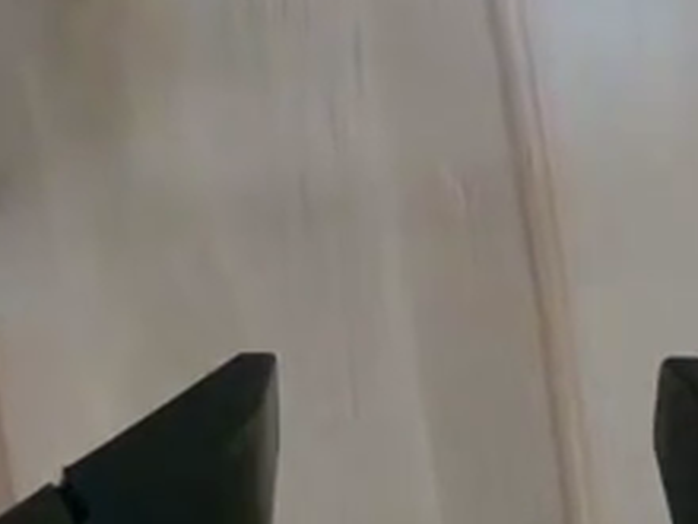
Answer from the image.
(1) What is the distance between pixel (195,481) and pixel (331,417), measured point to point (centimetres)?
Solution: 19.2 centimetres
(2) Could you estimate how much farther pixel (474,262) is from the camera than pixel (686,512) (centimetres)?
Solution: 16.0 centimetres
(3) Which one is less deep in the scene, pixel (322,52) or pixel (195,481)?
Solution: pixel (195,481)
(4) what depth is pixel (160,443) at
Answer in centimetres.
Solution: 8.4 centimetres
